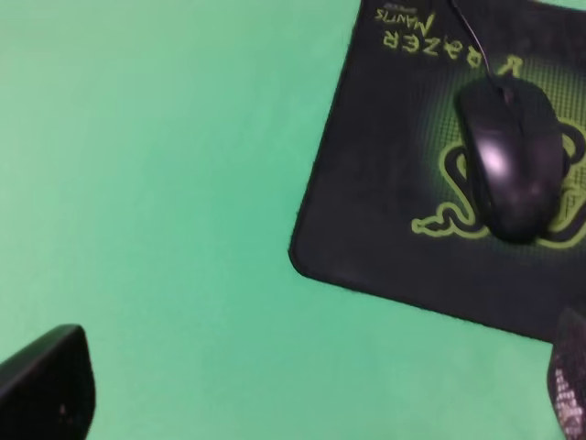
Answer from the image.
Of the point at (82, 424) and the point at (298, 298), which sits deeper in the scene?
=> the point at (298, 298)
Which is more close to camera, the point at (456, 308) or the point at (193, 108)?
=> the point at (456, 308)
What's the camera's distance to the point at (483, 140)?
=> 0.342 meters
